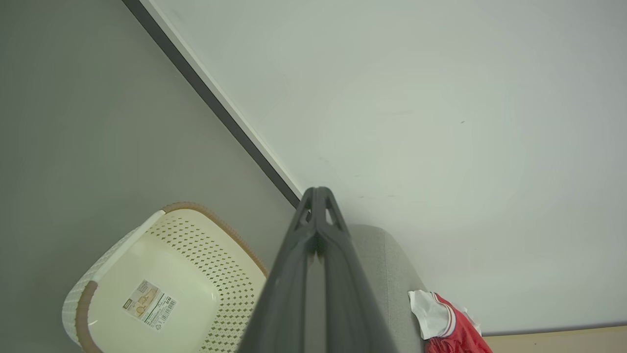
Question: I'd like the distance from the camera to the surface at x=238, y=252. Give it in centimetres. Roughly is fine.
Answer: 46 cm

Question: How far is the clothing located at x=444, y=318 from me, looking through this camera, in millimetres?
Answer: 554 mm

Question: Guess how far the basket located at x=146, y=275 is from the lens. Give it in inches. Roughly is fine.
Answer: 17 in

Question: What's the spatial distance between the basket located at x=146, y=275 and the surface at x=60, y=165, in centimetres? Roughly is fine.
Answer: 23 cm

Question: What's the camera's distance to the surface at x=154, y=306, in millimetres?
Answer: 428 mm

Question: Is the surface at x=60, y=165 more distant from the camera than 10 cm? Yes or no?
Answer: yes

